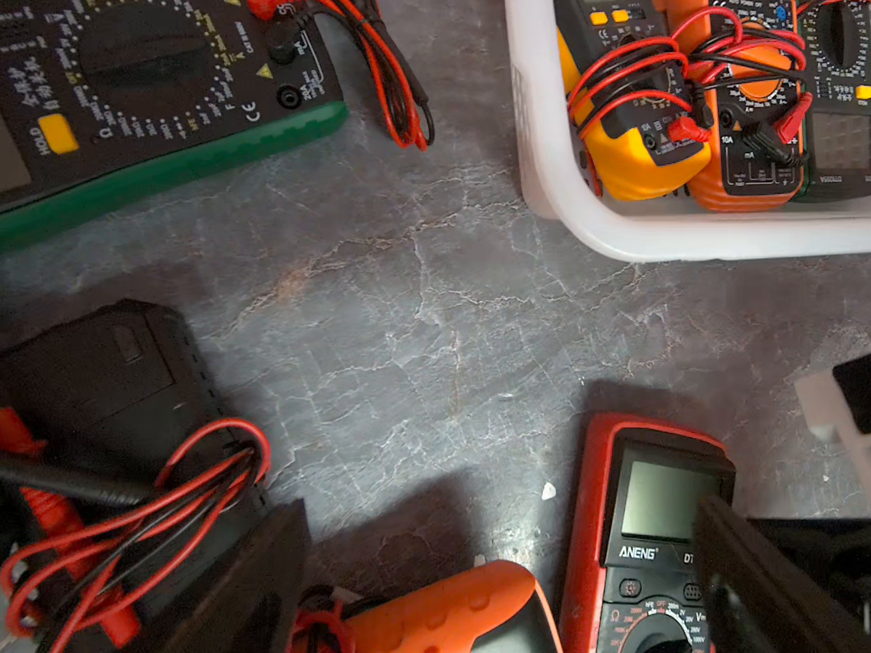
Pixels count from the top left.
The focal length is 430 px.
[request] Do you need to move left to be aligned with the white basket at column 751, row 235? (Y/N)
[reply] N
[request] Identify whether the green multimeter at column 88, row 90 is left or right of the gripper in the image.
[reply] Confirmed: left.
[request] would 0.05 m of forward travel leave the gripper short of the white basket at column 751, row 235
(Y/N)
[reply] Y
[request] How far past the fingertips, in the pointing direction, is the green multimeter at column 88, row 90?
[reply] 115 mm or so.
